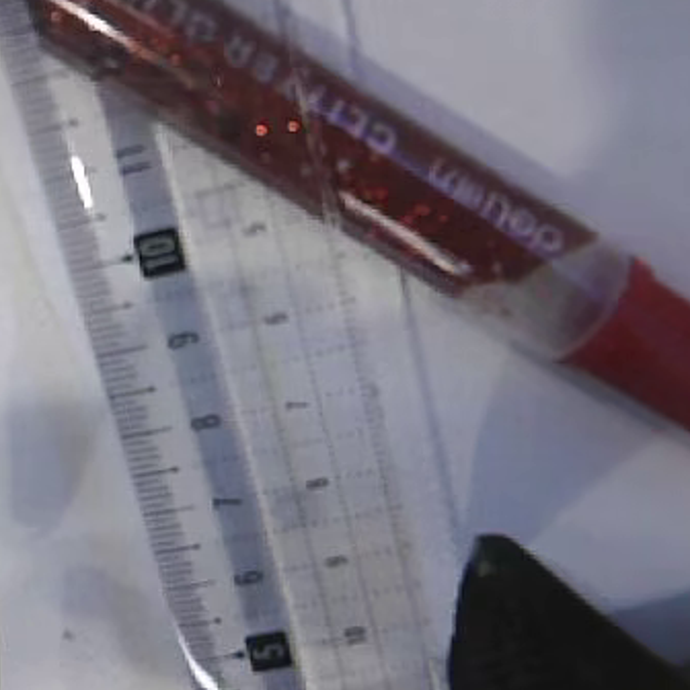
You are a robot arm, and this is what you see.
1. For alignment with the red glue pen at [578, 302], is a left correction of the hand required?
no
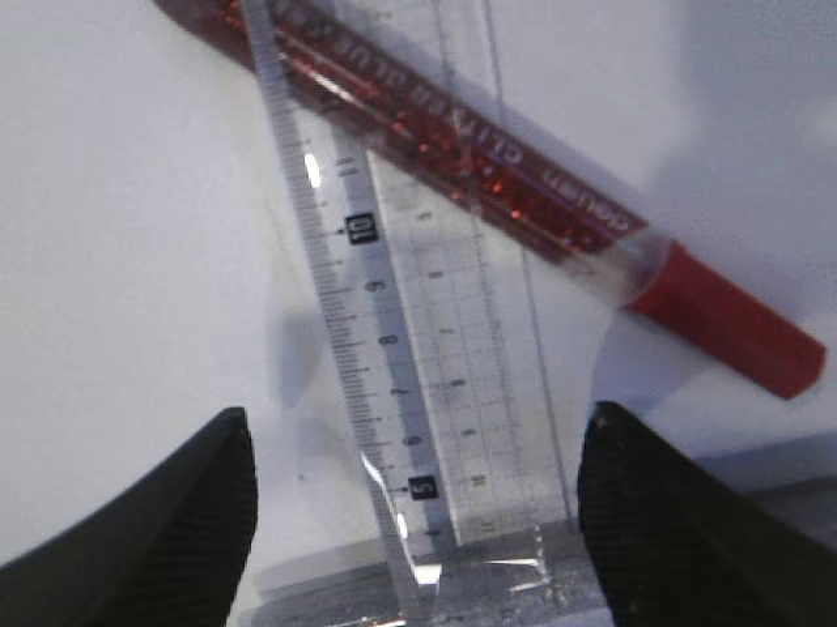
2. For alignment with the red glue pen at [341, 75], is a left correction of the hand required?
yes
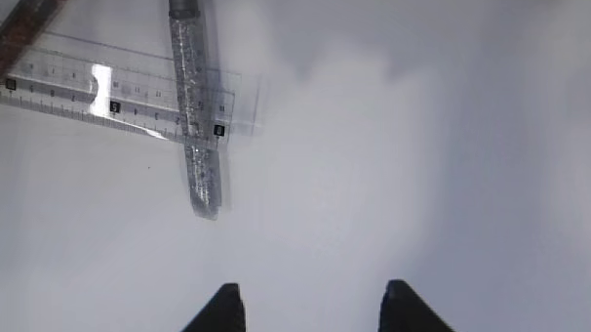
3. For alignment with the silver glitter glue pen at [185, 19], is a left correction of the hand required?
yes
